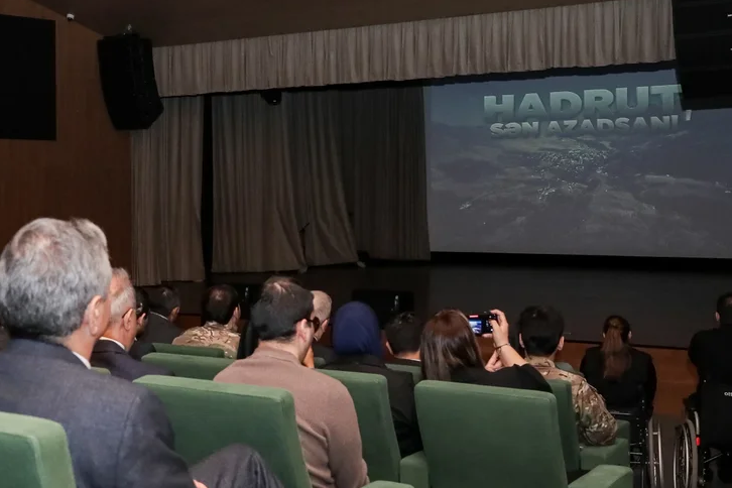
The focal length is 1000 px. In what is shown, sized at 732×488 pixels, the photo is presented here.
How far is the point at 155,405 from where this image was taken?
1648 mm

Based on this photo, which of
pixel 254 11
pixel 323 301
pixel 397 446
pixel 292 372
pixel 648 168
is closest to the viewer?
pixel 292 372

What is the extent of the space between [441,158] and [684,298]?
4.50 m

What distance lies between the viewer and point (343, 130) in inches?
602

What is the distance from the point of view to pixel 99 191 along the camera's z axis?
38.1 feet

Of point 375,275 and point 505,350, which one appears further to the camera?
point 375,275

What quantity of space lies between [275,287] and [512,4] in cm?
714

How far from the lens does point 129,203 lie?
12.0 metres

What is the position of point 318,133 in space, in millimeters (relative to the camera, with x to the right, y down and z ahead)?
(-720, -1659, 14878)

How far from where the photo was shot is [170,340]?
5072mm

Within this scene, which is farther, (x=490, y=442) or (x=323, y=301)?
(x=323, y=301)

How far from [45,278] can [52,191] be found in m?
9.79

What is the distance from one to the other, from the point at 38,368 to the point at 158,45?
34.1ft

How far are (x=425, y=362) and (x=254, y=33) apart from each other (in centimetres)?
801

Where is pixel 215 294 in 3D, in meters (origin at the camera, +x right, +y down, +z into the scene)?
(-0.80, 0.27, 5.28)

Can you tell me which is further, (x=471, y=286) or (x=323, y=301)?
(x=471, y=286)

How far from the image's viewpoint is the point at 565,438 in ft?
11.2

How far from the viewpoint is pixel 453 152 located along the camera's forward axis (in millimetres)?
13692

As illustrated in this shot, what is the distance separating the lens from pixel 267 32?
35.4 feet

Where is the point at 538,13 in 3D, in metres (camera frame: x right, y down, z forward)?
(1.63, -2.17, 9.41)

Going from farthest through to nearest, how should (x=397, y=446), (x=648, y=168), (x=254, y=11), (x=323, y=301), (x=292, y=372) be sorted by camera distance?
(x=648, y=168) → (x=254, y=11) → (x=323, y=301) → (x=397, y=446) → (x=292, y=372)

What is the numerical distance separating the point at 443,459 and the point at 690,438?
201 cm

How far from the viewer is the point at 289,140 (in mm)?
14475
